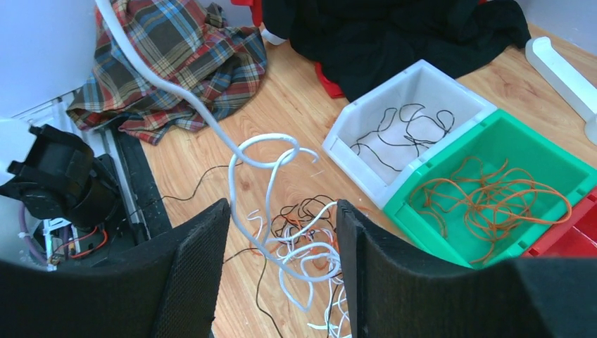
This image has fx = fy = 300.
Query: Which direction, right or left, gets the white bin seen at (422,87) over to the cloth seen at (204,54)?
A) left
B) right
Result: A)
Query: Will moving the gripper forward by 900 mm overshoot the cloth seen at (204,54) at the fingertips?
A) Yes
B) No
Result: A)
